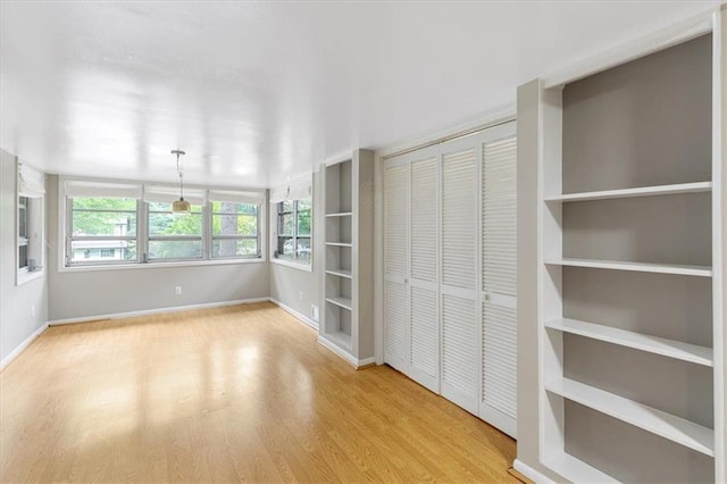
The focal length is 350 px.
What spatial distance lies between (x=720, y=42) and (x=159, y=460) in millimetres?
3460

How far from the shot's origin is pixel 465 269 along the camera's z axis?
9.12 ft

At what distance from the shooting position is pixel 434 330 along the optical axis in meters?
3.09

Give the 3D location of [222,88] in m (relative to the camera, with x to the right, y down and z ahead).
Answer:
(-0.83, -0.90, 2.05)

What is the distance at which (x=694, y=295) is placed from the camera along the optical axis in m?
1.53

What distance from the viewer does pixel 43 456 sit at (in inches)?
86.9

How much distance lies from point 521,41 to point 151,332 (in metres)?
5.34

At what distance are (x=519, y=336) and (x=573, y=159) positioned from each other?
41.8 inches

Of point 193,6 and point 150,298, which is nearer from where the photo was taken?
point 193,6

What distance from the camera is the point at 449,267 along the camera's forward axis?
2.93 meters

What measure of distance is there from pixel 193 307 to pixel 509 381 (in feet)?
17.8

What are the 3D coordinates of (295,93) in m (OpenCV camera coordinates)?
(-0.41, -0.90, 2.14)

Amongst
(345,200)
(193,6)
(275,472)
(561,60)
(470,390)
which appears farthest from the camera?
(345,200)

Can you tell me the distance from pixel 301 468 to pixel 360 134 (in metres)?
2.53

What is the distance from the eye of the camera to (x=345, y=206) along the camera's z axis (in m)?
4.38

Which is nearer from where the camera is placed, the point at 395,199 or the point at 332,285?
the point at 395,199

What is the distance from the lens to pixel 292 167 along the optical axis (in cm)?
462

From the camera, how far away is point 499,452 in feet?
7.39

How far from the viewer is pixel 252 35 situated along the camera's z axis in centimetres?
150

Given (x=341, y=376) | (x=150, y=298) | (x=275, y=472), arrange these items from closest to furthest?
(x=275, y=472) → (x=341, y=376) → (x=150, y=298)

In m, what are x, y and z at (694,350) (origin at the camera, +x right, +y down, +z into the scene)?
(1.37, 0.45, 1.45)

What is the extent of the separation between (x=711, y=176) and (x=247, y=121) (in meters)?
2.68
